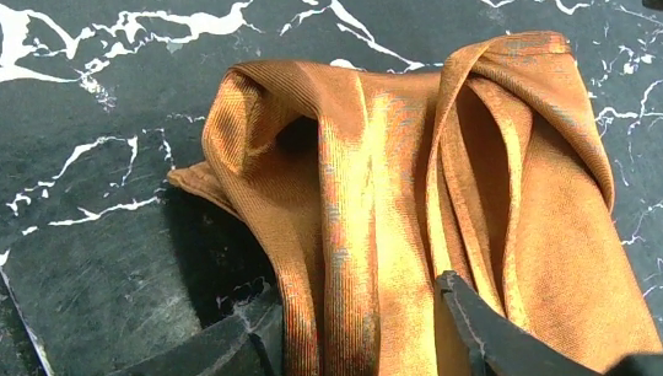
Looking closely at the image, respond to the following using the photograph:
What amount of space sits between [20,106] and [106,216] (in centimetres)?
3.6

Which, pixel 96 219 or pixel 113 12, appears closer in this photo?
pixel 96 219

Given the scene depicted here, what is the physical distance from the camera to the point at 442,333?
11.7 centimetres

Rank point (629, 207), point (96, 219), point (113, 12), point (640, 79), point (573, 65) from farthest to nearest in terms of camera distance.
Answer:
point (640, 79) > point (629, 207) > point (573, 65) > point (113, 12) > point (96, 219)

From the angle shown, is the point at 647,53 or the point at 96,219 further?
the point at 647,53

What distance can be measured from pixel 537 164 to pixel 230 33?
0.114m

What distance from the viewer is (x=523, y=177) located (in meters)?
0.182

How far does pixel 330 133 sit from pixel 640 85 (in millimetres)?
226

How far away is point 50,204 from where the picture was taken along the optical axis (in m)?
0.143

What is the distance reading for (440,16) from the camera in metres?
0.224

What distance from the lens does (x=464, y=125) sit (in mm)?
179

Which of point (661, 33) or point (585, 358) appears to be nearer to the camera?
point (585, 358)

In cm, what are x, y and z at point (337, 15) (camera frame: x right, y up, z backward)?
(0.3, 6.4, -20.2)

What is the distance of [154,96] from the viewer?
164 mm

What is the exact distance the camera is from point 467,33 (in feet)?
0.743

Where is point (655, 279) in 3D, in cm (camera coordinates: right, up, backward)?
(14.4, -4.0, -21.9)

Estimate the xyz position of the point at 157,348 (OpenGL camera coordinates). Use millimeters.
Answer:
(-44, -41, -139)

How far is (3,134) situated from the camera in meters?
0.145

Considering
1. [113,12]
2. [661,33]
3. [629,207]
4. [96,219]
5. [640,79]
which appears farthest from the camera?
[661,33]

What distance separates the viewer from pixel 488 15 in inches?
9.30

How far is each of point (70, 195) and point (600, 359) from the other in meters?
0.173

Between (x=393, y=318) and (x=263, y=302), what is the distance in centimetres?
5.8

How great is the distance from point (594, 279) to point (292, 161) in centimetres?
11.9
